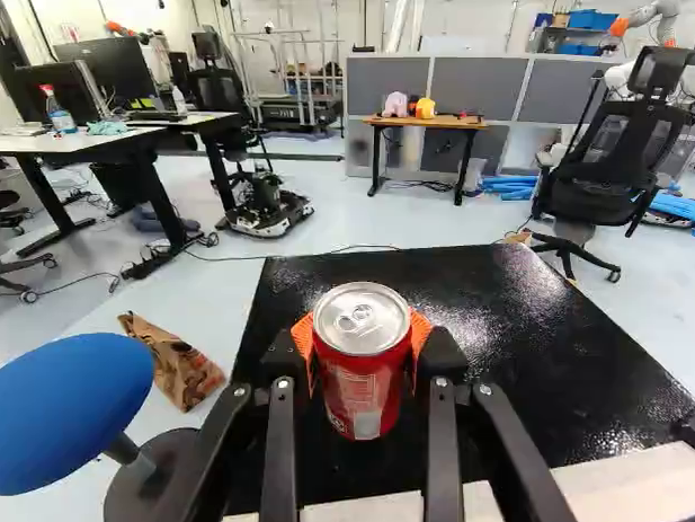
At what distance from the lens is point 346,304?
0.160m

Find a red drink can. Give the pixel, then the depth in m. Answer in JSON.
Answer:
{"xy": [362, 380], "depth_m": 0.144}

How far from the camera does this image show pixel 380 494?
191mm

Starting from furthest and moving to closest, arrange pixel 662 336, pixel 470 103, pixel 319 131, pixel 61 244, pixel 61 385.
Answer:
pixel 319 131
pixel 470 103
pixel 61 244
pixel 662 336
pixel 61 385

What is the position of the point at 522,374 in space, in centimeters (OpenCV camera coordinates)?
(18.3, 12.0, 26.8)

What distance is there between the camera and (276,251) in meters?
1.972

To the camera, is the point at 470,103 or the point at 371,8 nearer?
the point at 470,103

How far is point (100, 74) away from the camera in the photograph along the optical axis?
1.584 meters

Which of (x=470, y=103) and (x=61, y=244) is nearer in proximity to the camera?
(x=61, y=244)

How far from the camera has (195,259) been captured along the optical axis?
190.4 centimetres

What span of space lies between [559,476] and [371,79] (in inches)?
123.73

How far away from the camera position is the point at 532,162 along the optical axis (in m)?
2.758

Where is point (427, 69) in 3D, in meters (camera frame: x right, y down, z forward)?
(0.740, -1.765, 2.518)

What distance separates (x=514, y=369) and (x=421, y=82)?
2.975m

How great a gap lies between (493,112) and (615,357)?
3.009 metres

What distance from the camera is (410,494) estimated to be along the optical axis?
0.190 m

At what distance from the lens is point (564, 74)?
2325mm

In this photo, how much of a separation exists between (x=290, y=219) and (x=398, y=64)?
1.798 m

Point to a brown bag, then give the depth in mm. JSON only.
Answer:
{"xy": [175, 363], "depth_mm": 931}
